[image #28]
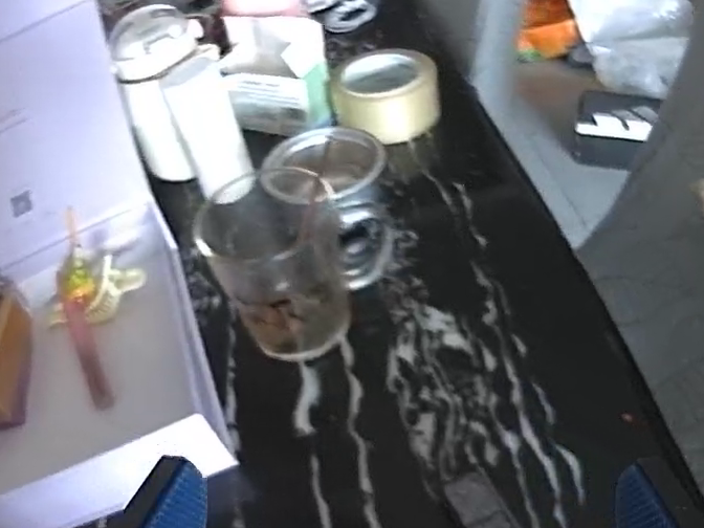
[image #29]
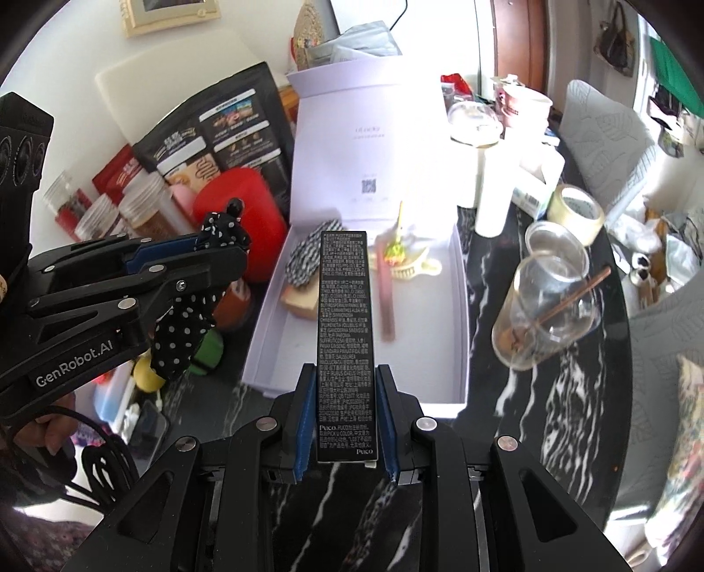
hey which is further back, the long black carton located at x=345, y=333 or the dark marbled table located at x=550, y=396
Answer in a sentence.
Measured from the camera, the farther of the long black carton located at x=345, y=333 and the dark marbled table located at x=550, y=396 is the dark marbled table.
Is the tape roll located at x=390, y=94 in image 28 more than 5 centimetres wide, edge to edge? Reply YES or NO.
YES.
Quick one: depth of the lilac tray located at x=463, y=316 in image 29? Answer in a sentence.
Looking through the camera, the lilac tray located at x=463, y=316 in image 29 is about 26 centimetres away.
